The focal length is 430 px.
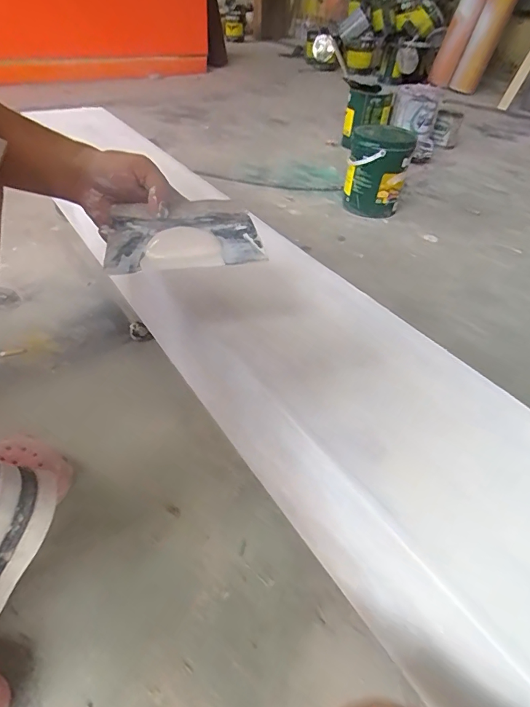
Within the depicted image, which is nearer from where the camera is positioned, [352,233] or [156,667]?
[156,667]

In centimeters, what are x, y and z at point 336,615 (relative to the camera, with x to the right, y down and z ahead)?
(7.8, 28.6, 46.6)

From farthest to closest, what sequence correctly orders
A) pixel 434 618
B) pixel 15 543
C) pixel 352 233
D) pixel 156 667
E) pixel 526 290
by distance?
1. pixel 352 233
2. pixel 526 290
3. pixel 156 667
4. pixel 434 618
5. pixel 15 543

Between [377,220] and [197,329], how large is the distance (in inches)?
38.16

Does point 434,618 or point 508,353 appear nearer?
point 434,618

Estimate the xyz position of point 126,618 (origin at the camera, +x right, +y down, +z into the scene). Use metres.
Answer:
(-0.145, 0.280, 0.449)

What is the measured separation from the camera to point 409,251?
3.726 ft

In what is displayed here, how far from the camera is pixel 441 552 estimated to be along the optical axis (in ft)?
0.967

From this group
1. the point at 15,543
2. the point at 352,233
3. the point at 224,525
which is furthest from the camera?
the point at 352,233

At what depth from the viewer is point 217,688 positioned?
414 millimetres

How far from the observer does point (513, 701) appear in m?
0.257

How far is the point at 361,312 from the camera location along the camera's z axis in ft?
1.675

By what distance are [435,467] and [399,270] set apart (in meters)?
0.791

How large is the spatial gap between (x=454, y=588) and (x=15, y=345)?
0.745 metres

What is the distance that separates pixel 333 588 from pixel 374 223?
41.47 inches

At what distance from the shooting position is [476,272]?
106.8 cm

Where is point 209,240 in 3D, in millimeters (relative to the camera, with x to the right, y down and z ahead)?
(-52, -106, 399)

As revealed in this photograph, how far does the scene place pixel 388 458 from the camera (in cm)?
34.6

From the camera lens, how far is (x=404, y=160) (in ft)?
3.922

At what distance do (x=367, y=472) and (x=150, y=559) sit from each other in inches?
12.04

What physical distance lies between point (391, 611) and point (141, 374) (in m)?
0.518

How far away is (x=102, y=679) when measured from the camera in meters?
0.412

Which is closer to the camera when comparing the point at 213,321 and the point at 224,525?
the point at 213,321
